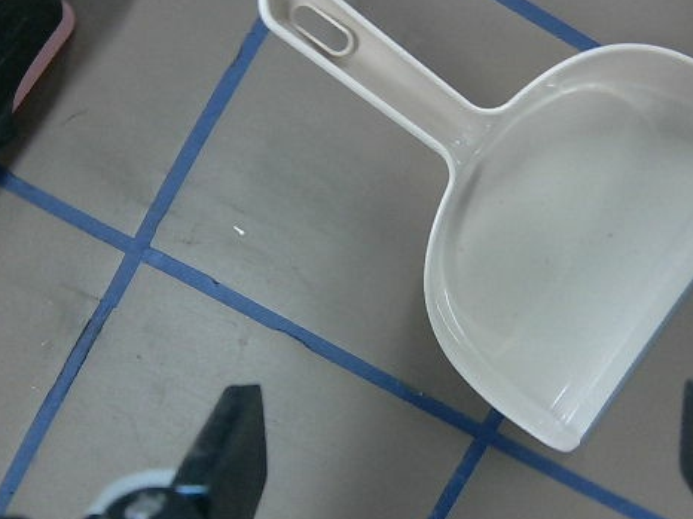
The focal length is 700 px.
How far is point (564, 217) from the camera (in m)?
0.419
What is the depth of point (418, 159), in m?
0.417
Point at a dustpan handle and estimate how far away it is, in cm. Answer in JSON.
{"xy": [316, 15], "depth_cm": 39.6}
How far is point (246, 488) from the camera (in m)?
0.128
